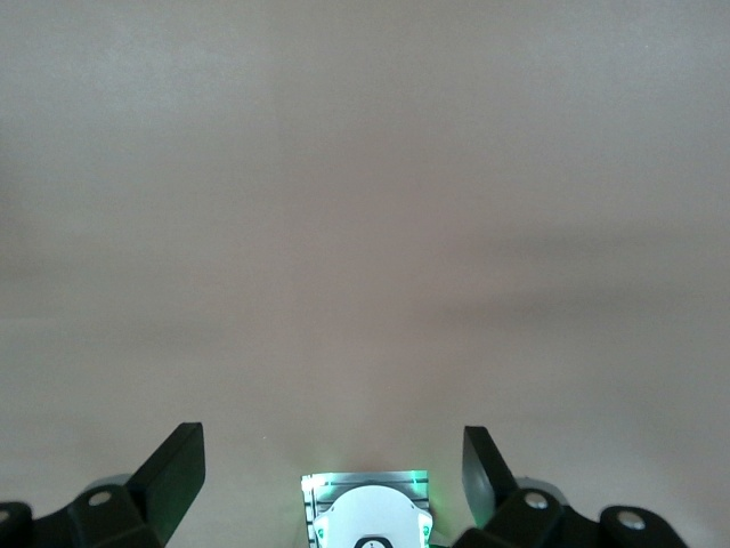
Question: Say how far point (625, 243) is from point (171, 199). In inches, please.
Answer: Just about 22.5 in.

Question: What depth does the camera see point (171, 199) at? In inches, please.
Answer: It's about 21.0 in away.

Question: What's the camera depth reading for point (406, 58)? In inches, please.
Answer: About 19.3 in from the camera.

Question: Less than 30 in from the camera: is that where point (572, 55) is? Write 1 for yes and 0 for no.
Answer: 1

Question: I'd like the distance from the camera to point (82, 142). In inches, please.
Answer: About 20.2 in from the camera.

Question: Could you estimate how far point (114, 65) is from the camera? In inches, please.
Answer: Roughly 19.2 in from the viewpoint.

